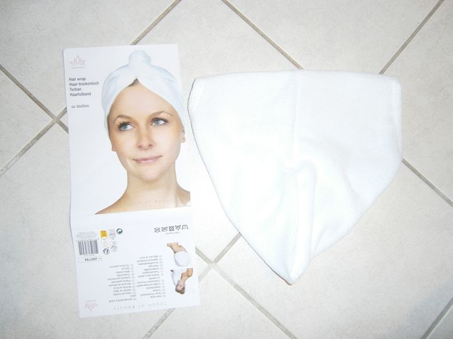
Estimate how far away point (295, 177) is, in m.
0.496
